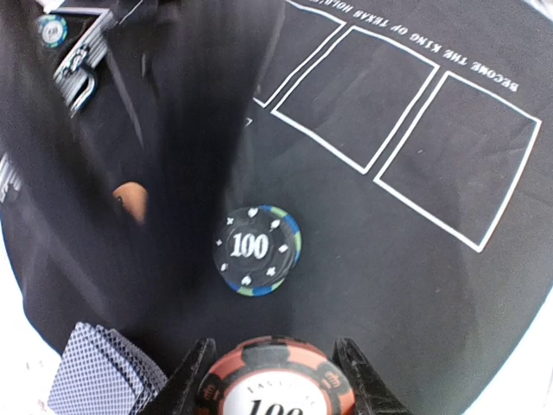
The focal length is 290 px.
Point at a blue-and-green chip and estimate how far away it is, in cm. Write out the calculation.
Position in the image: (292, 240)
Opposite edges: (216, 242), (297, 258)
Size in pixels = sqrt((297 - 216)^2 + (258 - 242)^2) = 83 px
Real size: about 4.0 cm
Distance = focal length * real size / size in pixels = 290 * 4.0 / 83 = 14.0 cm
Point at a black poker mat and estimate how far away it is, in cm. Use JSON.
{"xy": [432, 285], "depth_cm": 13.2}
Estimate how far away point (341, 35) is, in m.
0.186
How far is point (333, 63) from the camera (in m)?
0.182
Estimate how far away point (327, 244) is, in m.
0.154
